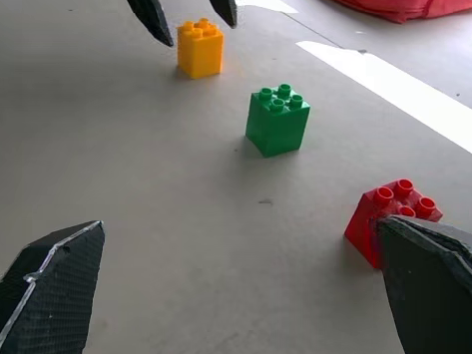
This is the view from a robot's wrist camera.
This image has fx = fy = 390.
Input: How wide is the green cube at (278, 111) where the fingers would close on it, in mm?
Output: 40 millimetres
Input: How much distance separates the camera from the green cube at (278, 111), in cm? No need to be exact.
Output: 26 centimetres
